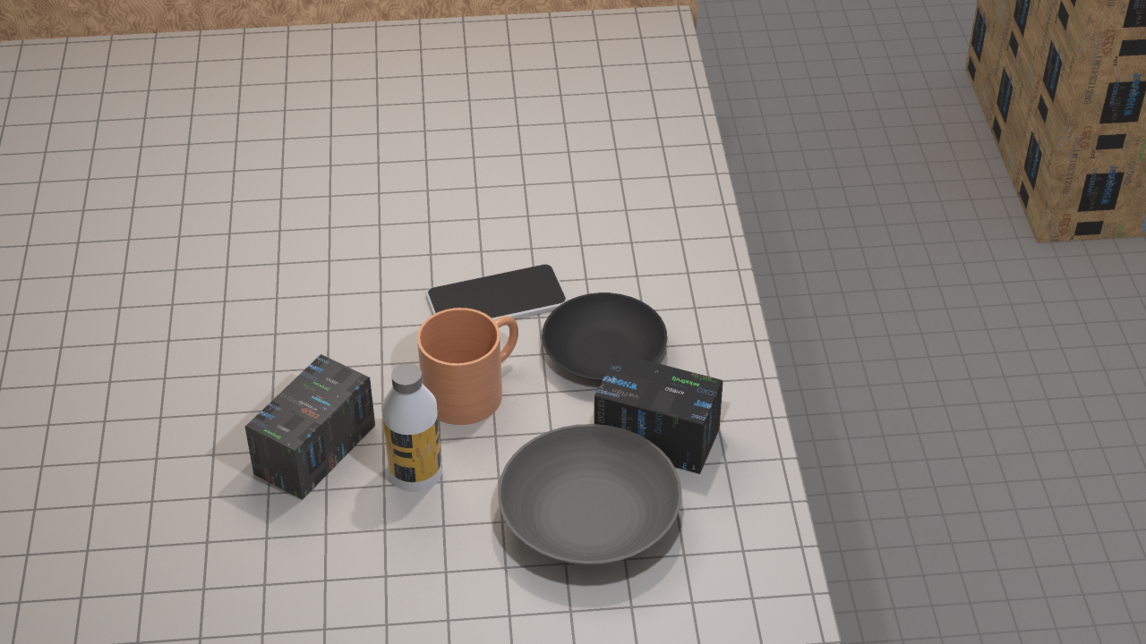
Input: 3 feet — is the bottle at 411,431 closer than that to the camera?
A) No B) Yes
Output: A)
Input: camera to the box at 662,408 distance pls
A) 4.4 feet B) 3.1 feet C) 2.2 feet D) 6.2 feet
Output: D)
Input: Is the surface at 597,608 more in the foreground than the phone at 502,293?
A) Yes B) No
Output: A)
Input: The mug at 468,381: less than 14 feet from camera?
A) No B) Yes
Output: B)
